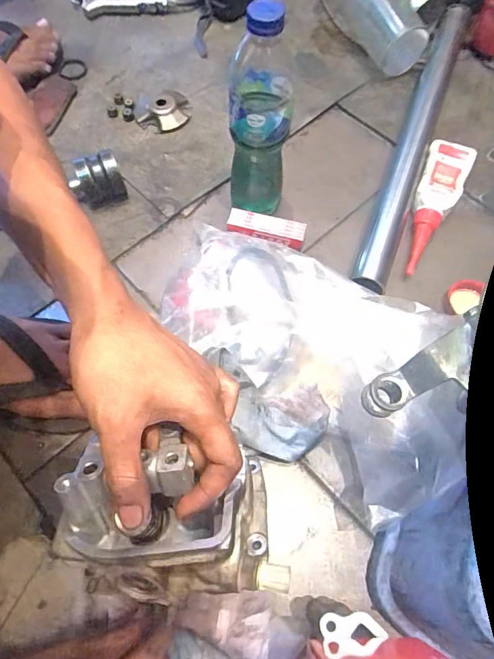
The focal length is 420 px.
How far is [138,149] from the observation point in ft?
1.918

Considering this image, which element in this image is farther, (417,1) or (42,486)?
(417,1)

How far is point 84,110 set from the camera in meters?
0.608

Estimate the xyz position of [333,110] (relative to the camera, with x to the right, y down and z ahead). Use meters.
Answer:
(0.126, -0.317, 0.614)

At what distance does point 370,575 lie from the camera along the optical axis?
0.360 m

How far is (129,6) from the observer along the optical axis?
0.704 meters

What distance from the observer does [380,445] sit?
0.390 m

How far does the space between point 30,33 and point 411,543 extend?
0.840 m

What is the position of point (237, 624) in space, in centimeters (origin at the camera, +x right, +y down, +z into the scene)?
(-0.7, 24.2, 34.8)

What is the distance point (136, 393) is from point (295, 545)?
24.4cm

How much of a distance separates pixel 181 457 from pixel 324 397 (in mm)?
211

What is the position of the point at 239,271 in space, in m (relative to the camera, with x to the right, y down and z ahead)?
(-0.007, -0.059, 0.431)

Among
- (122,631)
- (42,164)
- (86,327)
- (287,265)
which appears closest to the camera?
(86,327)

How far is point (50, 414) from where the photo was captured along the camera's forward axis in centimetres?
39.5

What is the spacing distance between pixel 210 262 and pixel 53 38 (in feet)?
1.609

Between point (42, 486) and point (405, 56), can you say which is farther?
point (405, 56)

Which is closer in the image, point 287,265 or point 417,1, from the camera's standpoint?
point 287,265

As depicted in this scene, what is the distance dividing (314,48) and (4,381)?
2.165ft

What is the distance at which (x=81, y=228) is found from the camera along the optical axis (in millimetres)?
258

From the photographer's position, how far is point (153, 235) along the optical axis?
520 millimetres

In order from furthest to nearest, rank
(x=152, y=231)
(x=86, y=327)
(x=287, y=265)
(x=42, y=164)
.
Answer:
1. (x=152, y=231)
2. (x=287, y=265)
3. (x=42, y=164)
4. (x=86, y=327)

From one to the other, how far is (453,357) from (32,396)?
35.1cm

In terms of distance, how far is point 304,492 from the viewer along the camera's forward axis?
1.312 feet
